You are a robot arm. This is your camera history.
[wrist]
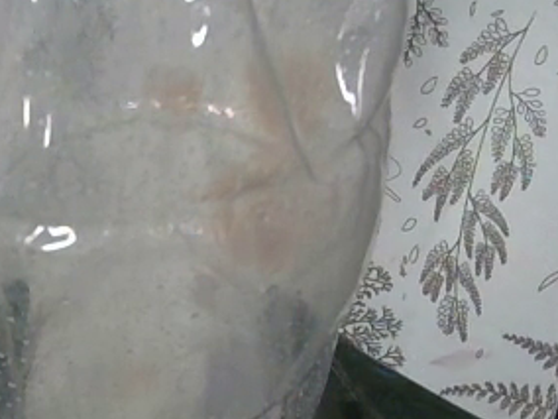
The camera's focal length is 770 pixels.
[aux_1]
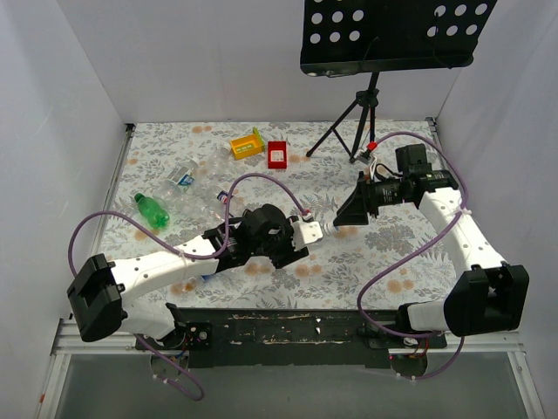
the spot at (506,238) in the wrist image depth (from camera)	27.1 cm
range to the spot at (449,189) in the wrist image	27.2 cm
